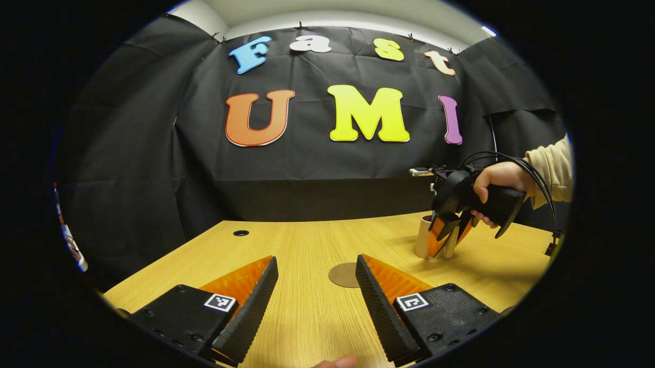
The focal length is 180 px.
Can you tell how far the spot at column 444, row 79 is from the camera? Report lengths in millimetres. Roughly 686 millimetres.
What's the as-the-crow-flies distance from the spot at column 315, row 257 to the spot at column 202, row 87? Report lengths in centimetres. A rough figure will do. Roughly 85 centimetres.
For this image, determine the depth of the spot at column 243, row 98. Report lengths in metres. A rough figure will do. Roughly 0.58 metres.
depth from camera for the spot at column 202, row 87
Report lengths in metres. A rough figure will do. Roughly 0.48 metres.
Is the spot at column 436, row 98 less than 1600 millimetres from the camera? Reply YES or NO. YES.
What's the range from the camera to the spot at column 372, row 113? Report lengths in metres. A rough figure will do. Roughly 0.65 metres.
